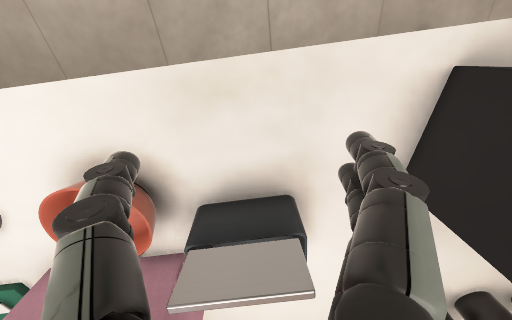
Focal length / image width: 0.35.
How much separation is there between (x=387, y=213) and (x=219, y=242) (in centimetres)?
15.8

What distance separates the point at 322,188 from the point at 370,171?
0.153 metres

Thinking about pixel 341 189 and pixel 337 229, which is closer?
pixel 341 189

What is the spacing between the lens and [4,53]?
0.791 metres

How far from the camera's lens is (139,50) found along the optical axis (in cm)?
80.5

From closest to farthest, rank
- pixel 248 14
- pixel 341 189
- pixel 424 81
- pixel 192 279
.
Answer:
pixel 192 279, pixel 424 81, pixel 341 189, pixel 248 14

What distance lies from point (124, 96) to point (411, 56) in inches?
9.99

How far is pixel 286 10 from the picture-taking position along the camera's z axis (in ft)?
2.493

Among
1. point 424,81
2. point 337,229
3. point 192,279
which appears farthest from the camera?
point 337,229

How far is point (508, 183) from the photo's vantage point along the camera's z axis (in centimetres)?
13.5

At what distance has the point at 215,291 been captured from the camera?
0.437 feet

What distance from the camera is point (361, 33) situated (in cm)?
80.7

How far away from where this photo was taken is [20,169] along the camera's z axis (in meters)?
0.204

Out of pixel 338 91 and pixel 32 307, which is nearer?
pixel 338 91

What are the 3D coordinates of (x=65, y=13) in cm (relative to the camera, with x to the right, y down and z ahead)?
(-72.6, -55.8, 73.7)

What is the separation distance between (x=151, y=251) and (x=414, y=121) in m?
0.360

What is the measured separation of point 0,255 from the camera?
266mm

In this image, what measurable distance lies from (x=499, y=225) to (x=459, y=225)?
28 mm

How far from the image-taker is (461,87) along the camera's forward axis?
6.47 inches

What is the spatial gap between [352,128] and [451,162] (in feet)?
0.285

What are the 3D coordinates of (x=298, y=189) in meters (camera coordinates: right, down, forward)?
(0.051, 0.035, 0.231)

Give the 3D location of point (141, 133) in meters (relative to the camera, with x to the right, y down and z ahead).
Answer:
(-0.113, -0.026, 0.190)

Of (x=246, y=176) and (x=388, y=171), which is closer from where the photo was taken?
(x=388, y=171)
